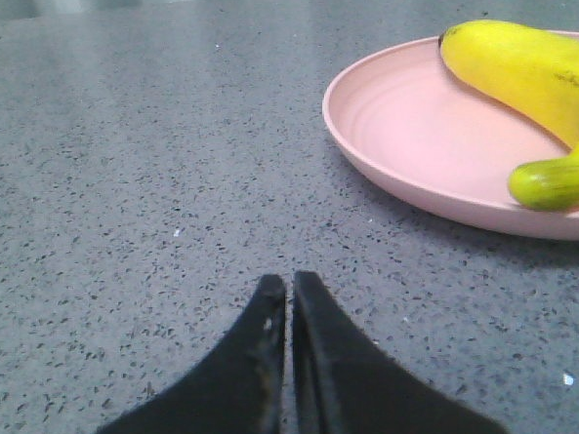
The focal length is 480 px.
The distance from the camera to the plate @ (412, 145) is 0.263 m.
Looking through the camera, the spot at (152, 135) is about 0.306 m away.
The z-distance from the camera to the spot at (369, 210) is 0.226 m.
